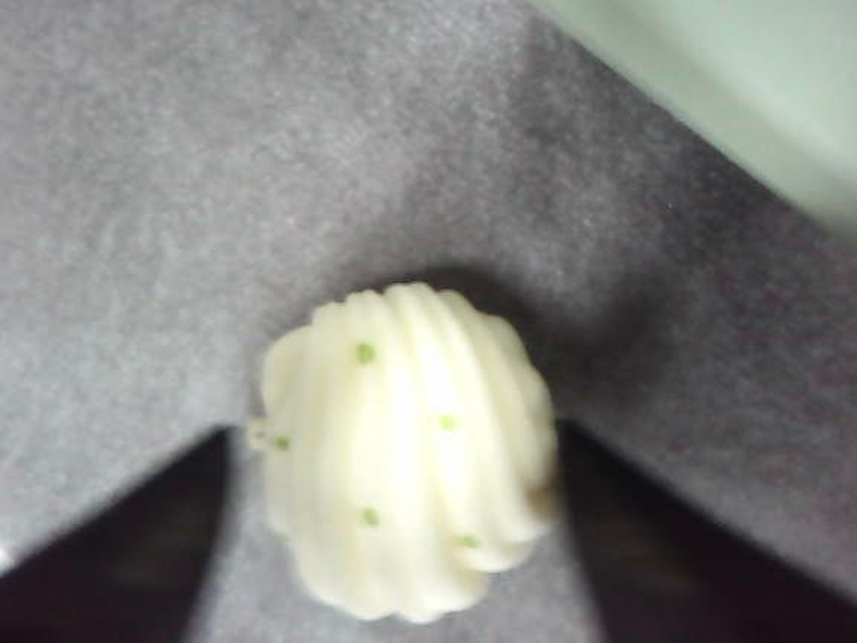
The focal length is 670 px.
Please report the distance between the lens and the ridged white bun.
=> 101 mm.
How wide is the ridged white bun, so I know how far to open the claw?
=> 48 mm.
